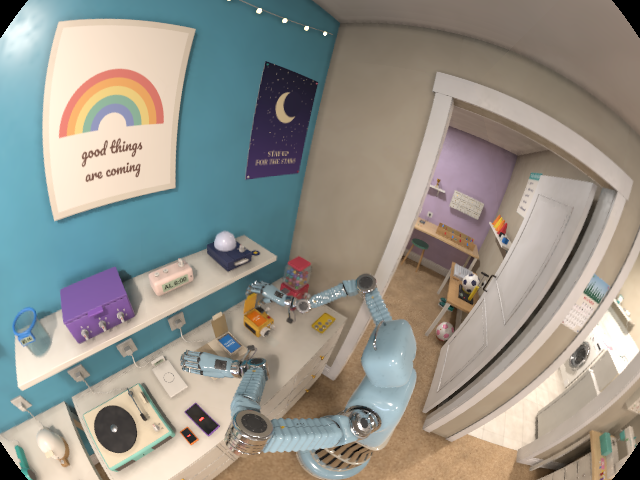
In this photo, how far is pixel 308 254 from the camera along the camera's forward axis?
138.6cm

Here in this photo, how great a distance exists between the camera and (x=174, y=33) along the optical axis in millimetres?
349

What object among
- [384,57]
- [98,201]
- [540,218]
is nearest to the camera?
[98,201]

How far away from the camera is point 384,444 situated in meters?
0.642

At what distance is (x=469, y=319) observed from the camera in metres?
1.727

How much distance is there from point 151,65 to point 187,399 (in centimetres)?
115.8

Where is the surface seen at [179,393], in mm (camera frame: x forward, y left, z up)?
(663, 580, -634)

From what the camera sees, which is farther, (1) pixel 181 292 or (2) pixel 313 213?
(2) pixel 313 213

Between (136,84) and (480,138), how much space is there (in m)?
3.844

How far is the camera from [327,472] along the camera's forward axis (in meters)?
0.807

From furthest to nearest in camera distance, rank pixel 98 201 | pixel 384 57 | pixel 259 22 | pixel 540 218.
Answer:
pixel 540 218 → pixel 384 57 → pixel 259 22 → pixel 98 201

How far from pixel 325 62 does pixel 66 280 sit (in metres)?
1.404

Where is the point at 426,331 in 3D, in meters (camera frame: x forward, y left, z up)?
(2.280, -1.225, -1.052)

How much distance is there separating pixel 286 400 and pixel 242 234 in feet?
3.121

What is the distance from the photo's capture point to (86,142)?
31.7 cm

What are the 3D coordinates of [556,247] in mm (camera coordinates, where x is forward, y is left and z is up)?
(747, -1267, -40)

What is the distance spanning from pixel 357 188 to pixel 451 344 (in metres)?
1.857

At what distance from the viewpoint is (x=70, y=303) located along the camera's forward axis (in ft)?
1.075

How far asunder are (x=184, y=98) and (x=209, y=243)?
1.894 ft

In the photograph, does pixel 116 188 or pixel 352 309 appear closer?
pixel 116 188

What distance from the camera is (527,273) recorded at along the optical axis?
100.1cm

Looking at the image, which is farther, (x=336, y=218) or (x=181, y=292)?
(x=336, y=218)

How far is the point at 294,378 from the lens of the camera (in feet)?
3.095
